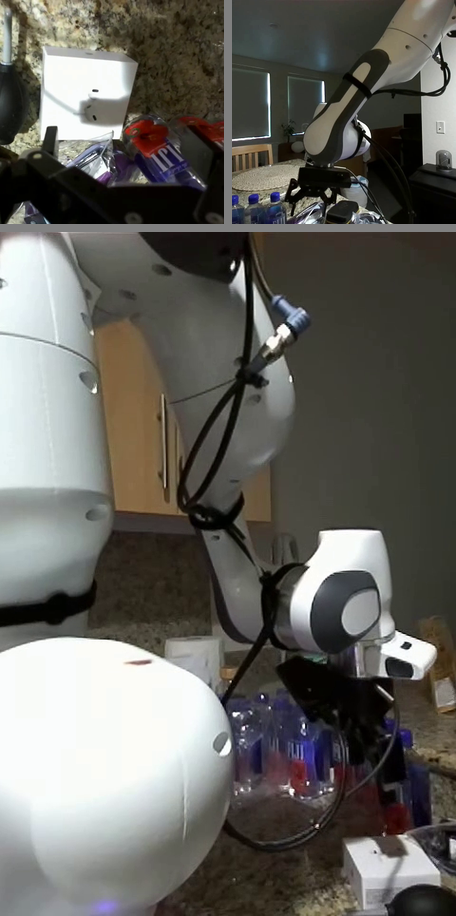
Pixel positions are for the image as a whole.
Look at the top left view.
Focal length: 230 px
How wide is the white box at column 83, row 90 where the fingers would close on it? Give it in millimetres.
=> 103mm
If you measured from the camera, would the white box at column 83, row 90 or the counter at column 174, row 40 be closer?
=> the white box
